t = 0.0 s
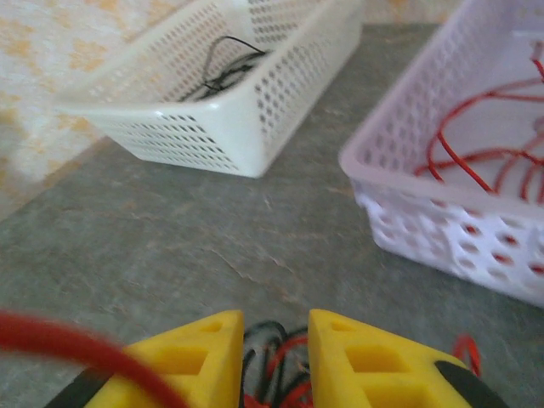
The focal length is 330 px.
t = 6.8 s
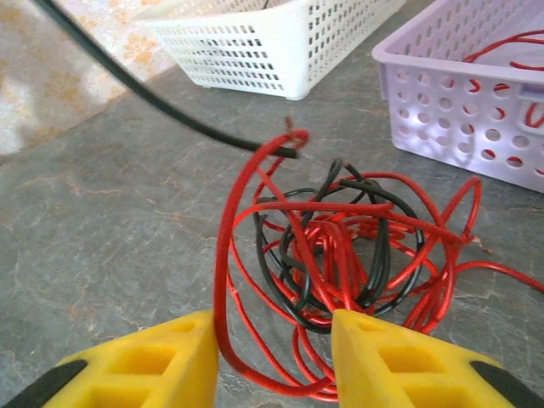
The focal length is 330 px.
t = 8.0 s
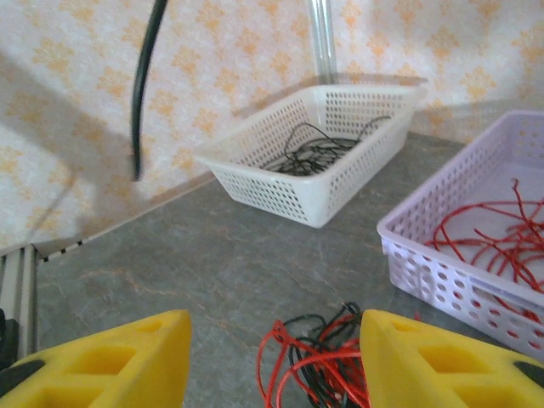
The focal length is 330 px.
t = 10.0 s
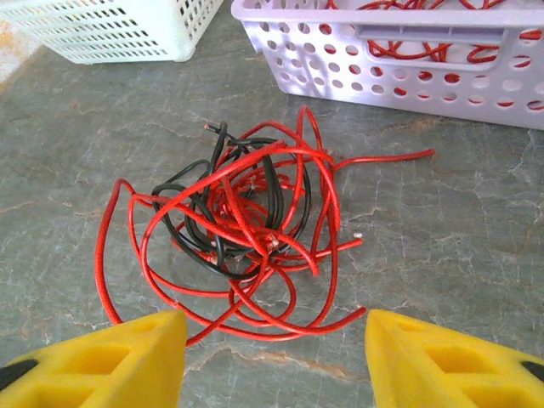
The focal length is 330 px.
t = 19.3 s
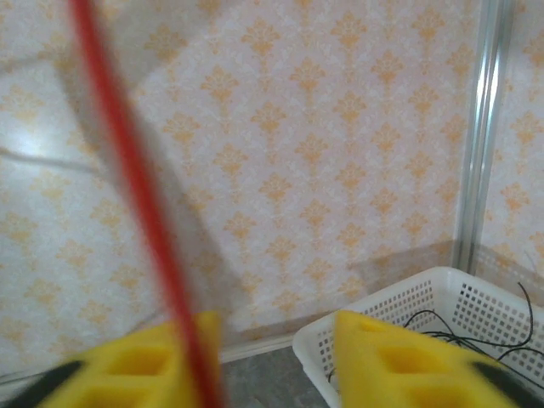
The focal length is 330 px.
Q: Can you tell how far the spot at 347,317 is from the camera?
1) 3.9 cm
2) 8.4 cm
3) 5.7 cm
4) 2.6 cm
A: 2
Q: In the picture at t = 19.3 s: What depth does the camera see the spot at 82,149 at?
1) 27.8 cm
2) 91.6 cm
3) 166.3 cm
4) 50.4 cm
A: 4
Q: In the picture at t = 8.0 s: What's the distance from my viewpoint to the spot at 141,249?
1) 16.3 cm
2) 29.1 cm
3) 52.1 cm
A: 3
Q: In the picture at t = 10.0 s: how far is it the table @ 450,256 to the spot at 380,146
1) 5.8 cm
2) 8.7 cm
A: 2
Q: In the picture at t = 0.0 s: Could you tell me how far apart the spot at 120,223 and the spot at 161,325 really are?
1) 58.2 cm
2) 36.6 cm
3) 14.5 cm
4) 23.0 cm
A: 3
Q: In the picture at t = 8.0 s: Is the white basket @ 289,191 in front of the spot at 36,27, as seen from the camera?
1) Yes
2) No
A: 1
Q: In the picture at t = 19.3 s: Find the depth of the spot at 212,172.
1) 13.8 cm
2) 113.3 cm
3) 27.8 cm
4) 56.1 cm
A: 4
